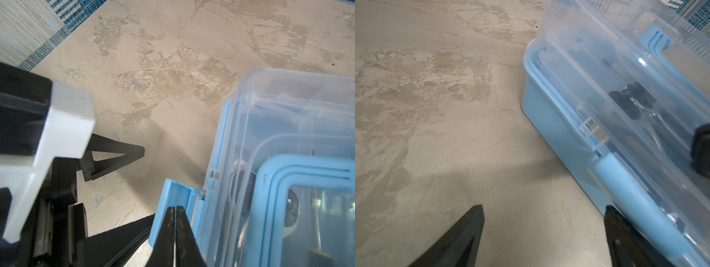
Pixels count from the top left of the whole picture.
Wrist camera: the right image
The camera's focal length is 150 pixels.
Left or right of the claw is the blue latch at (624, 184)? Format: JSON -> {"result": "right"}
